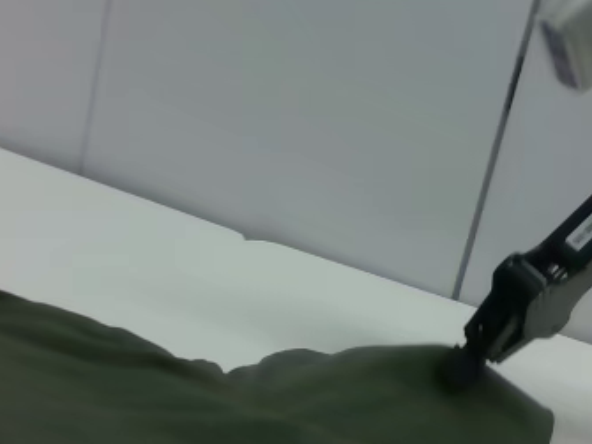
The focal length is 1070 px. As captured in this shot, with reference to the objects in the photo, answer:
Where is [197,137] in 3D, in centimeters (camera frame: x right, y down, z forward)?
(-9.0, -7.7, 97.5)

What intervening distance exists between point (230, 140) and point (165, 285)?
241mm

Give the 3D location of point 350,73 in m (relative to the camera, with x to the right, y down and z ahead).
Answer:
(0.046, -0.125, 0.910)

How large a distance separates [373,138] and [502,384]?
1.022 feet

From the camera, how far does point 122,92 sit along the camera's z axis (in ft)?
3.275

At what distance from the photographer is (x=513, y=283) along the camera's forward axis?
0.616 m

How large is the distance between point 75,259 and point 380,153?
0.931 ft

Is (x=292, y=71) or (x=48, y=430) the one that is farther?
(x=292, y=71)

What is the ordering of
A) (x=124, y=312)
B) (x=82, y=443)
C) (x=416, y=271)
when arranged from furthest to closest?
(x=416, y=271)
(x=124, y=312)
(x=82, y=443)

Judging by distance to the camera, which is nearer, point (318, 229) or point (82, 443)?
point (82, 443)

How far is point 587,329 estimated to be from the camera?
0.858 metres

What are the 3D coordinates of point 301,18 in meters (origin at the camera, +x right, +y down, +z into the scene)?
(0.004, -0.173, 0.921)

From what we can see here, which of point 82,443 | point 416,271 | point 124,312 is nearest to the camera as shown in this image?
point 82,443

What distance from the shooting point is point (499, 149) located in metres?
0.870

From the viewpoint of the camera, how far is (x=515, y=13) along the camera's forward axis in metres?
0.854

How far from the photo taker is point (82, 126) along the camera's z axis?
102.1cm

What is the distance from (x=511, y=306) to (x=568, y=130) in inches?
10.73

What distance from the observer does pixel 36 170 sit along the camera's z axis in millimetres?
1003

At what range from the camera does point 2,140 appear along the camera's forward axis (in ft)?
3.469

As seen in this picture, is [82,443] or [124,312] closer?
[82,443]

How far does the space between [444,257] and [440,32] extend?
7.16 inches

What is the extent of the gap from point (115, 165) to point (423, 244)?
0.306 m

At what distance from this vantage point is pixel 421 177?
2.946ft
